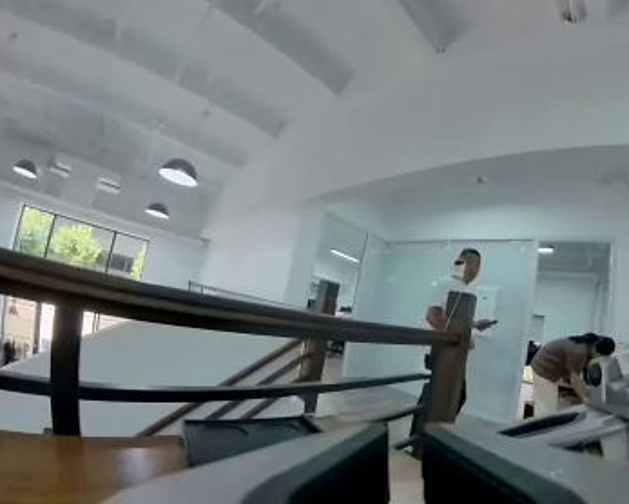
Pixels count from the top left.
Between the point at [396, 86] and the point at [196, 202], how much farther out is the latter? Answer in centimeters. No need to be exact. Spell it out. three hundred ninety-nine centimetres
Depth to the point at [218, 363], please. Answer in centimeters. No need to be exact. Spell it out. two hundred nineteen centimetres
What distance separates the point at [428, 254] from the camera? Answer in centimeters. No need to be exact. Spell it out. three hundred eighty-two centimetres
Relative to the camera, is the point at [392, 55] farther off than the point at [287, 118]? no
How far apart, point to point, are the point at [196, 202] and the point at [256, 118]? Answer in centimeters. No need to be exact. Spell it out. two hundred ninety-eight centimetres
